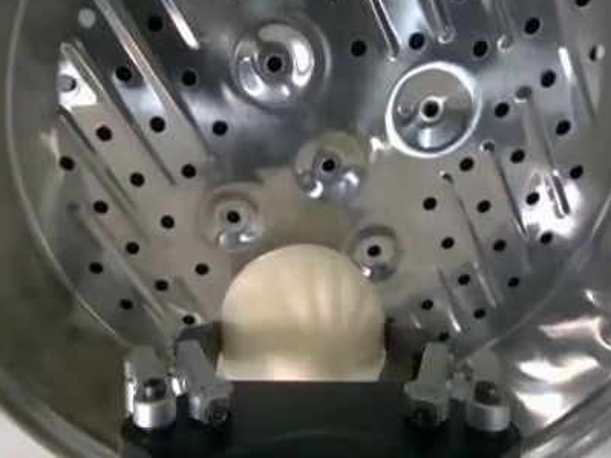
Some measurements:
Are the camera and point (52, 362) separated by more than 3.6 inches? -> yes
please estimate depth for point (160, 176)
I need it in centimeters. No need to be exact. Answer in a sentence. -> Point (160, 176) lies at roughly 23 centimeters from the camera.
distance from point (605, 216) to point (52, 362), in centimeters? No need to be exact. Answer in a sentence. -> Going straight from point (605, 216) to point (52, 362) covers 26 centimeters.
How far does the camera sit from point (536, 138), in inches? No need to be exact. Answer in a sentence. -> The z-distance from the camera to point (536, 138) is 9 inches.
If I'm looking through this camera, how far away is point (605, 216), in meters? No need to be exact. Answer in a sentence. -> In this image, the depth of point (605, 216) is roughly 0.25 meters.
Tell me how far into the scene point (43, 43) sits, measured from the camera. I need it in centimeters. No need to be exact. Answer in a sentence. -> Along the camera's viewing axis, point (43, 43) is 20 centimeters out.
